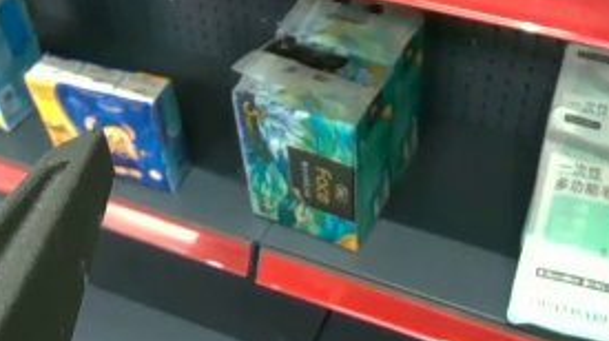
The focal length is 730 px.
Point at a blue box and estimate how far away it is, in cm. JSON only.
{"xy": [87, 96], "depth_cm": 73.8}
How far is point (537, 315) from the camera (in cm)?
68.5
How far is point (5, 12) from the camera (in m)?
0.820
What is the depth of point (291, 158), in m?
0.700
